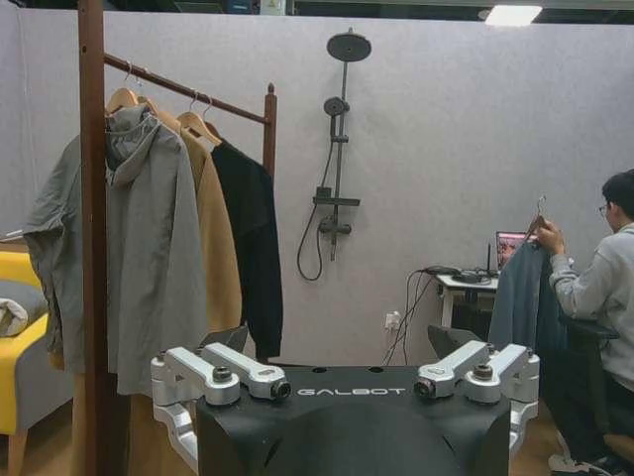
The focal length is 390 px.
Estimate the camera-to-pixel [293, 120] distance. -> 2.29 m
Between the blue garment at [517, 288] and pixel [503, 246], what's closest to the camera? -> the blue garment at [517, 288]
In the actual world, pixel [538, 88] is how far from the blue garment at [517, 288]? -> 1.31 m
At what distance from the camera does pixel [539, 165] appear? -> 2.21 m
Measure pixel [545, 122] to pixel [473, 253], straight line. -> 0.84 m
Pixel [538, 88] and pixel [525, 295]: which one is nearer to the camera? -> pixel [525, 295]
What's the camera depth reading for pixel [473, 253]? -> 2.29 m
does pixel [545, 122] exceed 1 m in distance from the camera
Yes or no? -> yes
